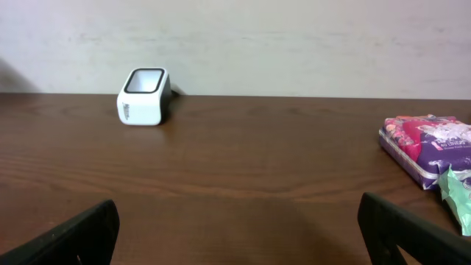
Give the lateral move that would center the gripper on the green wipes pack @ (453, 180). In inches, please. No need to be exact. Say it as you would aloud.
Right: ten inches.

From where this photo was taken, how far away is the green wipes pack @ (453, 180) in inches? No need to be exact. Say it as you would aloud.
Eleven inches.

